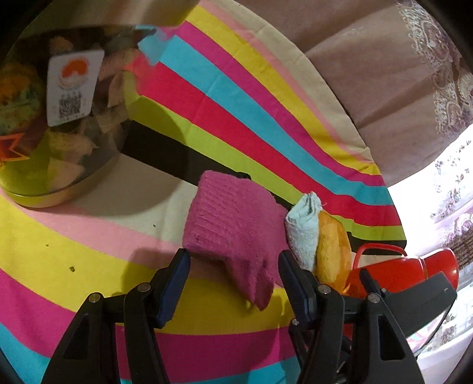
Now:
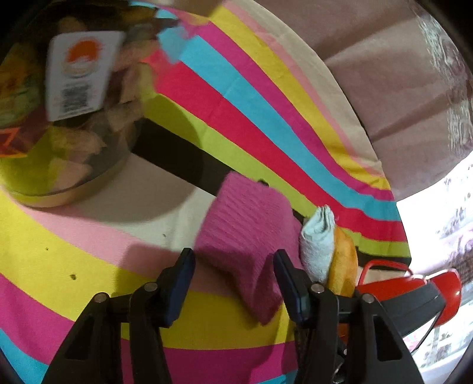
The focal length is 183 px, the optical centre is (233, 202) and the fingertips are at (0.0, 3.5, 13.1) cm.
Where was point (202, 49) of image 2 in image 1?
[183, 50]
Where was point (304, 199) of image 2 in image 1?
[292, 188]
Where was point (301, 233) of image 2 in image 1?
[286, 218]
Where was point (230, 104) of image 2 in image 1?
[213, 101]
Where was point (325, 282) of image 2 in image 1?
[314, 267]
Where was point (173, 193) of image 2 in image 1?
[160, 187]
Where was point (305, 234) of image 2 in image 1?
[290, 218]
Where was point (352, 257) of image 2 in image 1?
[340, 240]
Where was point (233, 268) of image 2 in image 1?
[223, 256]
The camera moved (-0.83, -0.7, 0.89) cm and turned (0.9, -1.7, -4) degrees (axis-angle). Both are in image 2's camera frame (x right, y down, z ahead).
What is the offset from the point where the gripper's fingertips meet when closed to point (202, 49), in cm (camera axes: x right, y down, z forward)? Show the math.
In image 1: (183, 50)
Lens distortion: too large to triangulate
Depth: about 19.3 cm
Right of the camera: about -4.5 cm
Down from the camera: about -22.3 cm
Offset = (right, down, depth) - fingertips = (-4.5, -22.3, 19.3) - (0.0, 3.5, 13.1) = (-4.5, -25.8, 6.2) cm
Between the fingers? no
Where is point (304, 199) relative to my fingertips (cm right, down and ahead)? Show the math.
In image 1: (292, 188)
Lens distortion: small
With the camera's turn undone = (292, 188) rotated by (-0.9, 1.7, 4) degrees = (299, 195)
Disparity in x = 299 - 304 = -5 px, too small to triangulate
Depth: about 28.5 cm
Right of the camera: about 11.5 cm
Down from the camera: about -0.5 cm
Offset = (right, down, depth) - fingertips = (11.5, -0.5, 28.5) - (0.0, 3.5, 13.1) = (11.5, -4.0, 15.4) cm
Between the fingers? no
